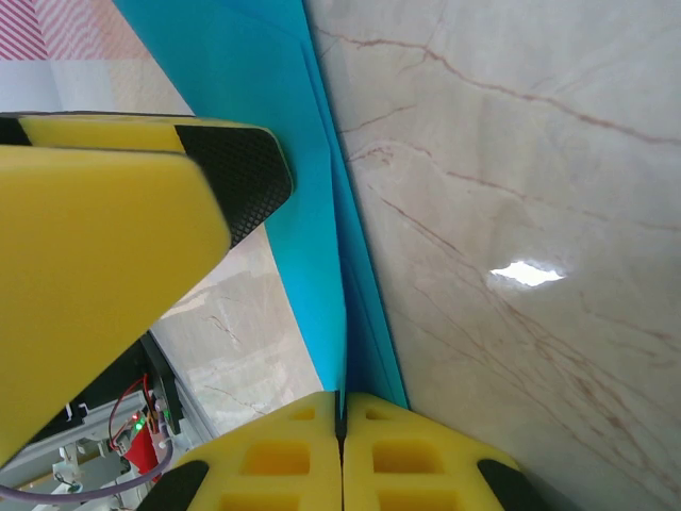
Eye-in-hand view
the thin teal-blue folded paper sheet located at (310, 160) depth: 8 cm
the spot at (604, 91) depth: 4 cm
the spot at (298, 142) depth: 8 cm
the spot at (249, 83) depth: 9 cm
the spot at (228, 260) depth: 15 cm
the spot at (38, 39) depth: 54 cm
